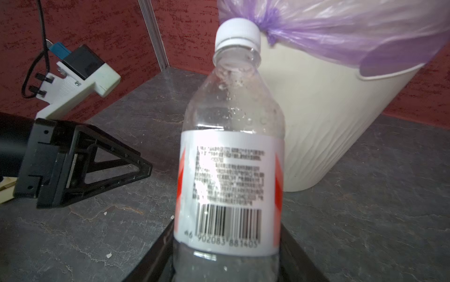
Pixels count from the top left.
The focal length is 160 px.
- With a depth crop keeping only points closer than some threshold, which of the white cap near [238, 31] or the barcode could be kept while the other is removed?
- the barcode
- Suppose a lens blur is added that grows stronger with distance from the camera. Which of the white cap near [238, 31] or the barcode would be less blurred?
- the barcode
